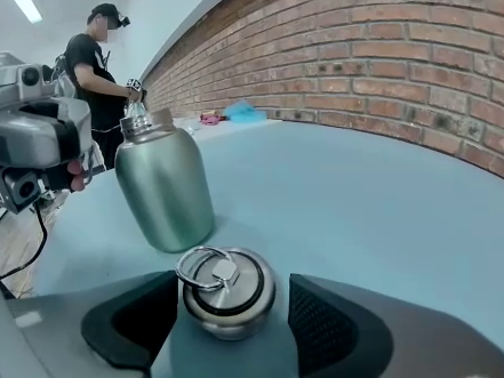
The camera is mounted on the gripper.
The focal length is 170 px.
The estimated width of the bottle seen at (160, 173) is 7.1 cm.
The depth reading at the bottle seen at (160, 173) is 12.4 cm.
